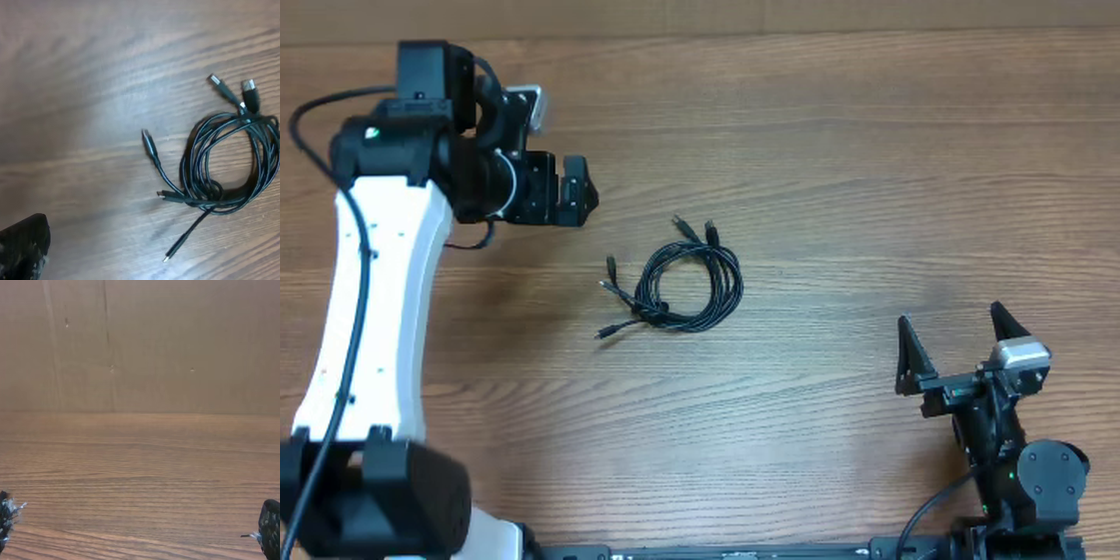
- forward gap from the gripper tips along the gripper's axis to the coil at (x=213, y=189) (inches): 7
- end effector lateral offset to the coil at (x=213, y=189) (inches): 2 right
